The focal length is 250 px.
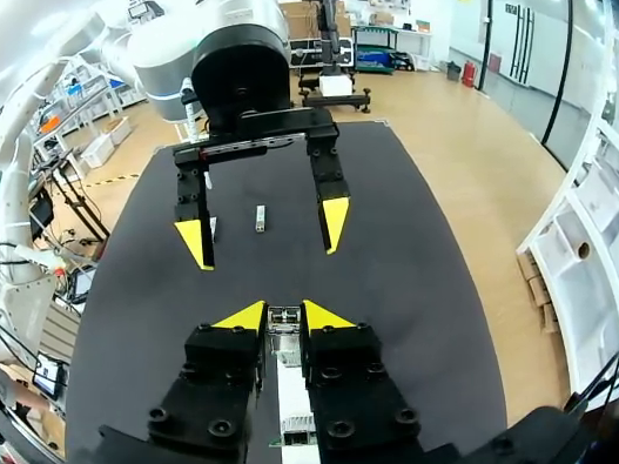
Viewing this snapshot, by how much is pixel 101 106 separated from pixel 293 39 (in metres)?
3.566

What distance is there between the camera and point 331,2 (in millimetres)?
1446

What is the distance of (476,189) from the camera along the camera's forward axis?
4.867 ft

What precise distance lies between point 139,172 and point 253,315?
239.6 centimetres

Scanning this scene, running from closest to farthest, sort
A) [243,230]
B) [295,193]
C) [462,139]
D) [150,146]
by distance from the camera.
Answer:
[243,230] < [295,193] < [462,139] < [150,146]

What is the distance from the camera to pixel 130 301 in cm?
32.7

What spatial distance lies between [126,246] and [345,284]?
42.0cm

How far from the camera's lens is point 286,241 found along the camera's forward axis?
0.398m

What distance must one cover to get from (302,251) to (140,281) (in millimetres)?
287

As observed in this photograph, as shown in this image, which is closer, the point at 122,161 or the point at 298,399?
the point at 298,399

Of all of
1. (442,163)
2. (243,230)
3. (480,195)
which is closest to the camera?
(243,230)

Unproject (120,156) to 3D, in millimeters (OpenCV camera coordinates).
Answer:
(-2096, -804, 2075)

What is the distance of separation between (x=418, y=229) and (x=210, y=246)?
0.343m

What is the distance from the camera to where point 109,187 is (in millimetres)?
1757

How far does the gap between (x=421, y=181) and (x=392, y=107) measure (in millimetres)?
2234

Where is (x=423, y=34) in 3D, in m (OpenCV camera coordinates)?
(1.970, -3.172, 2.785)

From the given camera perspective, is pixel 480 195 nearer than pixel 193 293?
No

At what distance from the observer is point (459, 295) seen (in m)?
0.318

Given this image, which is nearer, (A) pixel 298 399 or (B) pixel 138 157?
(A) pixel 298 399

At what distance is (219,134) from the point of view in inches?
7.09

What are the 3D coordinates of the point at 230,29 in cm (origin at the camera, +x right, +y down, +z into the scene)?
(-4.8, -12.9, 11.3)

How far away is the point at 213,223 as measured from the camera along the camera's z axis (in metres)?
0.419

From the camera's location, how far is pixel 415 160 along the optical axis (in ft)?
5.569
